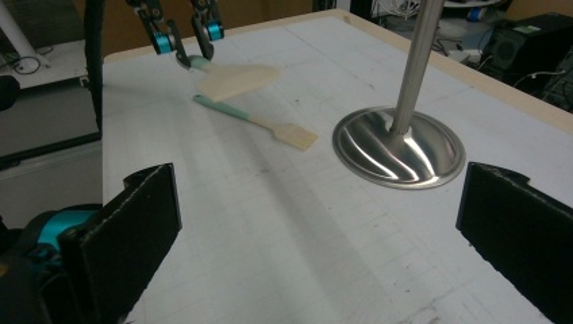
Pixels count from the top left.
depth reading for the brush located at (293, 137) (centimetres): 35.3
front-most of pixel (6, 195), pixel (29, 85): pixel (6, 195)
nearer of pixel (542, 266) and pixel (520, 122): pixel (542, 266)
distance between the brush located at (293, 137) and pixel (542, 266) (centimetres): 29.5
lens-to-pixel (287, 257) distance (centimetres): 24.4
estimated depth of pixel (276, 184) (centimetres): 30.5
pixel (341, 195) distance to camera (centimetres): 29.1
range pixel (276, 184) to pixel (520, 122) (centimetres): 31.6
